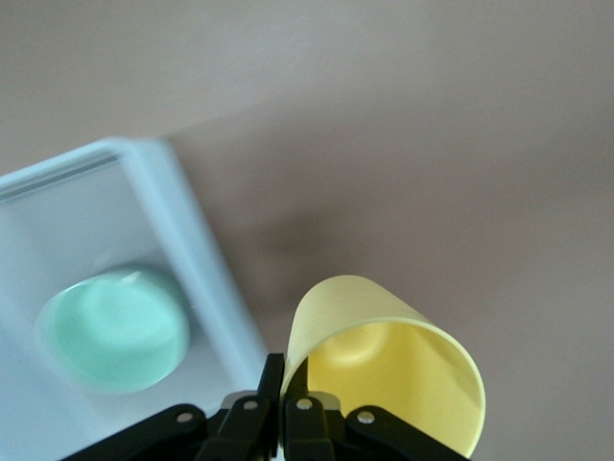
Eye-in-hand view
the point at column 212, row 134 distance from viewpoint ... 33.0 cm.
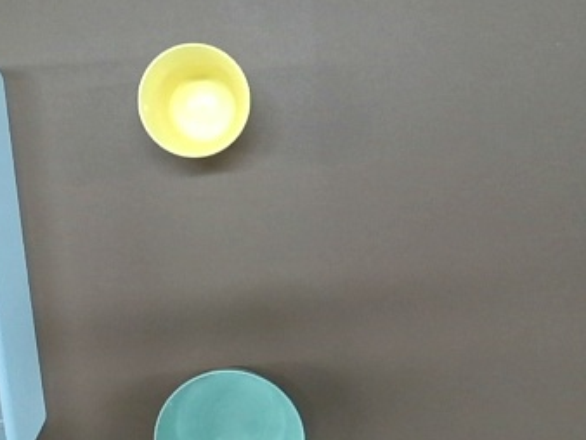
the point at column 151, row 361 distance from viewpoint ... 55.6 cm.
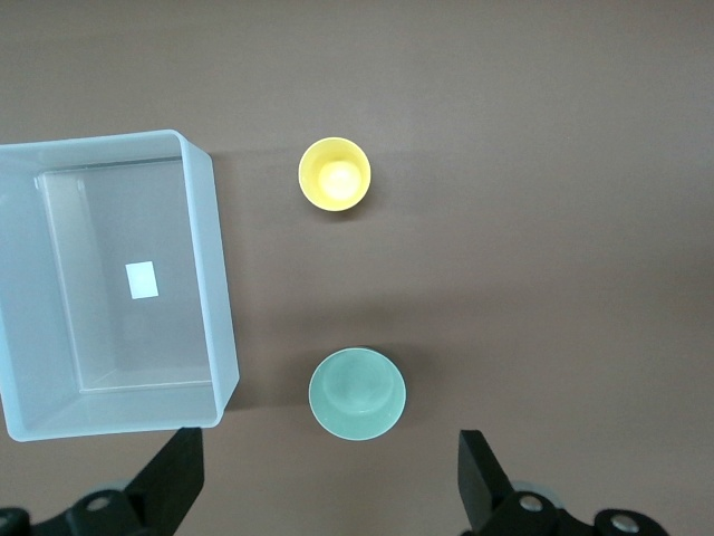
the point at column 489, row 195 distance from viewpoint ... 53.9 cm.
